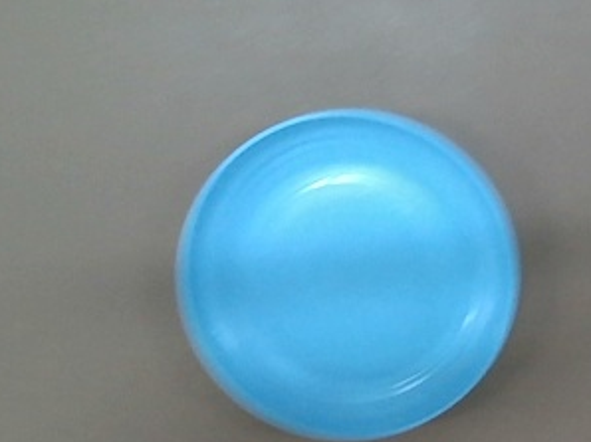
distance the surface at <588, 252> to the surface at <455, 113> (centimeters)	11.8
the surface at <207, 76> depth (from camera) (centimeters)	46.9
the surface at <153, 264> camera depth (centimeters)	48.8
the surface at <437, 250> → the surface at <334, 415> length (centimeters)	12.1
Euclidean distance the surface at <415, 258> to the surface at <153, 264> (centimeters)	16.1
